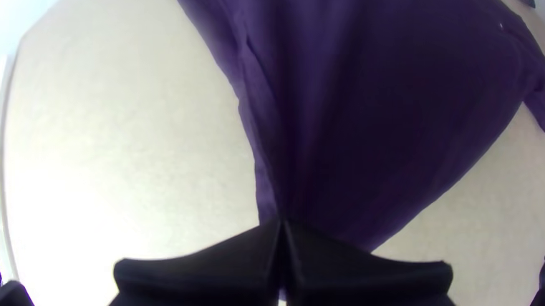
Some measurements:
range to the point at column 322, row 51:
19 centimeters
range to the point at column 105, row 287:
15 centimeters
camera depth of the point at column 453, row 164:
17 centimeters
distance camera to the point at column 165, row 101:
19 centimeters
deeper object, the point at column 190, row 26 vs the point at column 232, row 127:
the point at column 190, row 26
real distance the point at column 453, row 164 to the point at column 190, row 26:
28 centimeters
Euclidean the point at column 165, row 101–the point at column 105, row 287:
17 centimeters
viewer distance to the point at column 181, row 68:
20 centimeters
